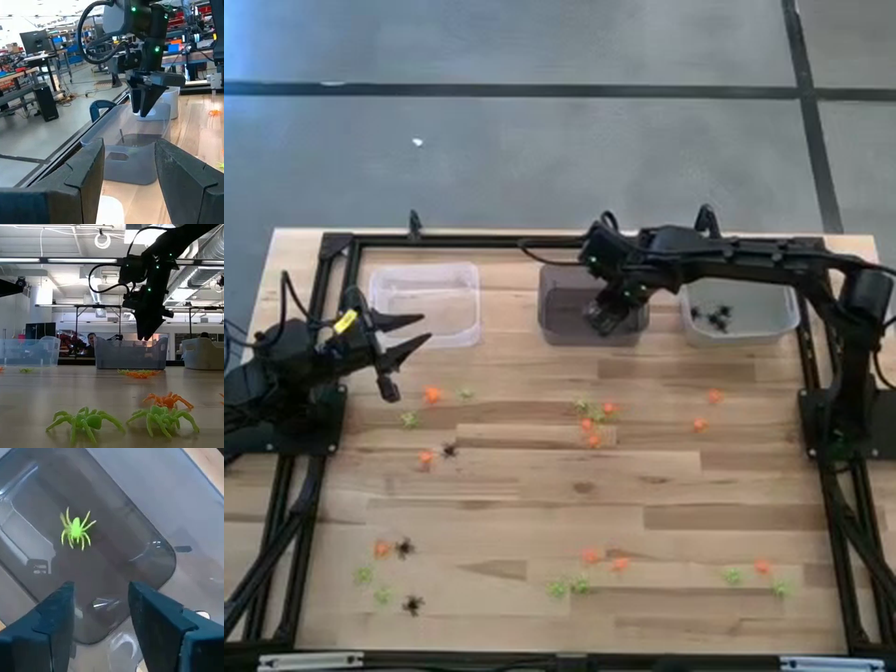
> From the tips of the fingers, how far forward along the approach axis is the lime-green spider at x=78, y=529?
8.2 centimeters
> Sideways adjustment for the lime-green spider at x=78, y=529?
1.5 centimeters left
> For alignment with the lime-green spider at x=78, y=529, how much vertical motion in the tool frame does the gripper need?
0.9 centimeters up
